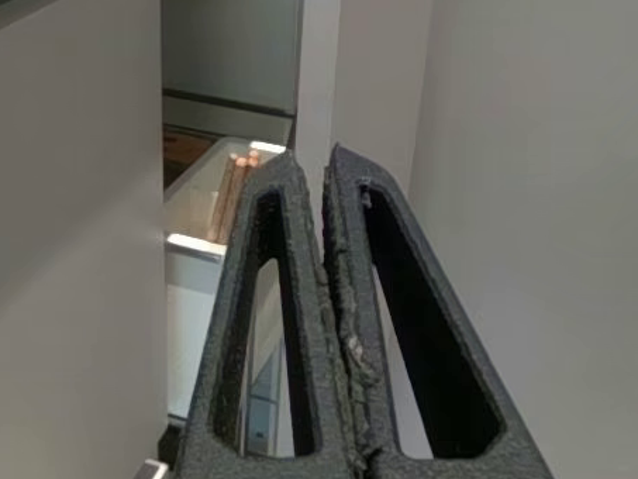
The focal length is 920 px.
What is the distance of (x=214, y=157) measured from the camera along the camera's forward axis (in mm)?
726

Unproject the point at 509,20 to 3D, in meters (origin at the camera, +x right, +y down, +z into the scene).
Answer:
(0.162, -0.191, 0.808)

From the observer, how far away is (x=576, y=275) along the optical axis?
0.911m

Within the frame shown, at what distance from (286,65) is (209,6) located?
8.6cm

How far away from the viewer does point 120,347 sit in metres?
0.541

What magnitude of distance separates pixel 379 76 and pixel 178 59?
28.8cm

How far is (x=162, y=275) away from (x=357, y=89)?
6.81 inches

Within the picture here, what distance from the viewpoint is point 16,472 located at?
44.6 centimetres

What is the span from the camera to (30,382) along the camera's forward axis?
1.439ft

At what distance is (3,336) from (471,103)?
1.825 ft

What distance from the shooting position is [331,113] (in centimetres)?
49.2

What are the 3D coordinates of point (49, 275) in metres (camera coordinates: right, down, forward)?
(-0.132, 0.018, 0.434)

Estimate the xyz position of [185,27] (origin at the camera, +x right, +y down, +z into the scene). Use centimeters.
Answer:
(-12.3, -19.1, 81.1)

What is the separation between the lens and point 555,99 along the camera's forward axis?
2.726 feet

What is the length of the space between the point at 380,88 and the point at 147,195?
0.585 feet

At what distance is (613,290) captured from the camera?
2.984 feet

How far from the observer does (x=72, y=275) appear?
1.504 ft
